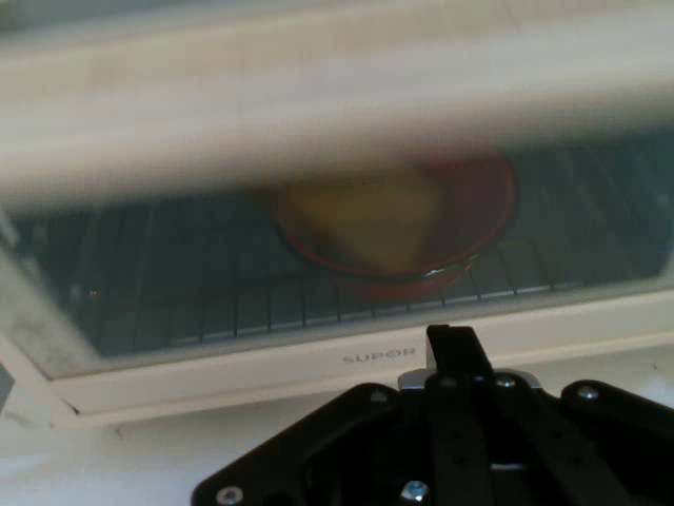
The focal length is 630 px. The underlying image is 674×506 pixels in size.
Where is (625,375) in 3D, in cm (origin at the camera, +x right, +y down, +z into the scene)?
(17.0, 7.3, 38.1)

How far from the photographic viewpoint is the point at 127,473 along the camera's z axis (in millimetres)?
397

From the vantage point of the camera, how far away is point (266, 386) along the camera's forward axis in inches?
16.03

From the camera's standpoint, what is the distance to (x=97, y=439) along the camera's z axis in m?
0.410

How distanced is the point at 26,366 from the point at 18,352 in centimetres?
1.4

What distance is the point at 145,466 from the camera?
39.8 cm

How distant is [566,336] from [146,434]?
26.9 centimetres

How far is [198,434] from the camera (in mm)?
406

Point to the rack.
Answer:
[191, 306]

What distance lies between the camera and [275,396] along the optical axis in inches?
15.80

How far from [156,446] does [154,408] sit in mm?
23

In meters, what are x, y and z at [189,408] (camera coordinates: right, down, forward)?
(-0.094, 0.099, 0.404)

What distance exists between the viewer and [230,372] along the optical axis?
41.1 cm

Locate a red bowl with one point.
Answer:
[474,226]

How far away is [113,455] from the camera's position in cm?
40.2
